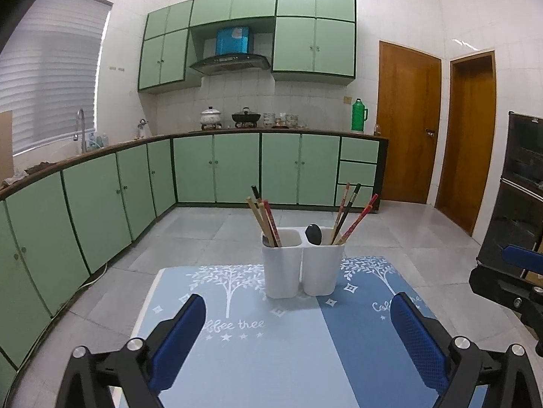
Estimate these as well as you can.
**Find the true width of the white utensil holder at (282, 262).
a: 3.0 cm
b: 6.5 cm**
b

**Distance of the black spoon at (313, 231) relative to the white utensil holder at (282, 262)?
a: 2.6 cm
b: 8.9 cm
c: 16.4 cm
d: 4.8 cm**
b

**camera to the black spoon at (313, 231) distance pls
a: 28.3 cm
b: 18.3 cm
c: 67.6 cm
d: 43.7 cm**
d

